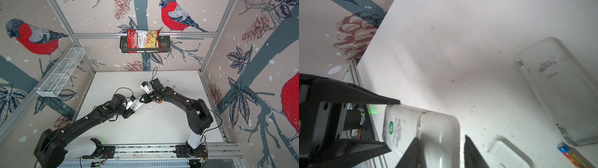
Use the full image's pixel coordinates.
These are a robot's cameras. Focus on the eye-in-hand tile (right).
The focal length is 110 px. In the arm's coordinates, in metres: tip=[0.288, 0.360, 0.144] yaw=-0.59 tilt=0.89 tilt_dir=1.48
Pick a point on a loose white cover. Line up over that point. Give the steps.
Loose white cover: pixel (509, 158)
Spot straight below the gripper: (440, 142)
Offset right in the image ≈ 0.043 m
Offset up in the image ≈ -0.041 m
Image right, in the arm's axes = (cos(yaw), sin(yaw)) = (cos(-0.59), sin(-0.59)) = (0.831, -0.556)
Image up, in the arm's axes = (-sin(yaw), cos(yaw)) = (0.556, 0.831)
Move = offset right * image right + offset up * image up = 0.043 * (0.831, -0.556) + (-0.041) * (0.556, 0.831) = (0.013, -0.058) m
Goal = tip + move = (0.288, 0.360) + (0.013, -0.058) = (0.301, 0.302) m
Length of the move = sqrt(0.013^2 + (-0.058)^2) = 0.059 m
Lined up before the move (within 0.02 m)? 0.059 >= 0.02, so no
